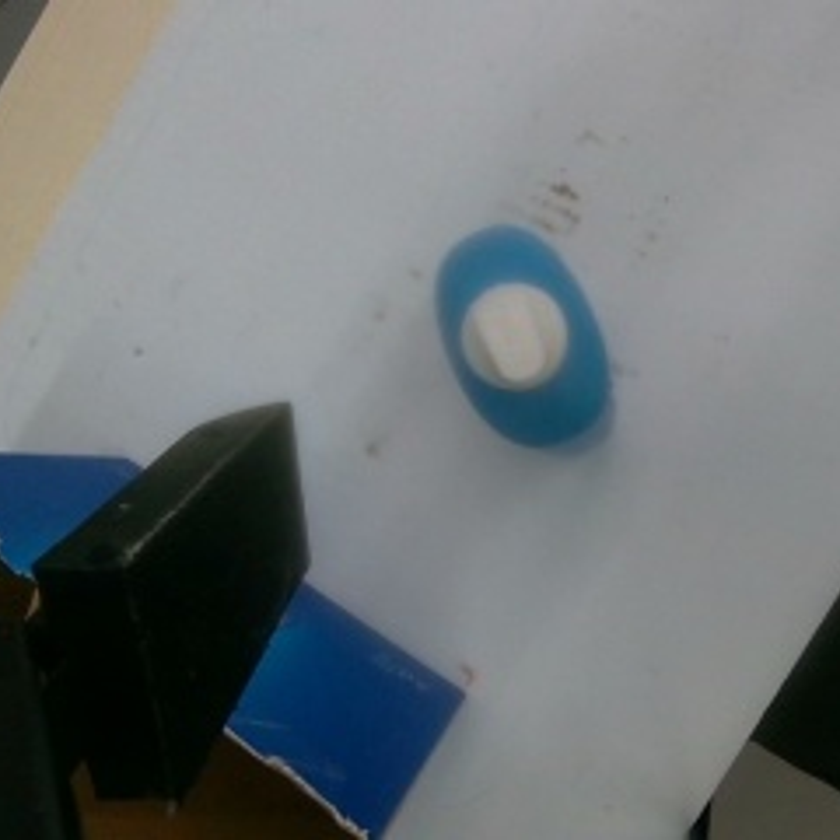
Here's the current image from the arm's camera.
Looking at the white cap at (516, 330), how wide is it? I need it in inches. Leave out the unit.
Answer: 1.2
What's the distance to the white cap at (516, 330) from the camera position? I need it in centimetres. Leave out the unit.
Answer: 22.7
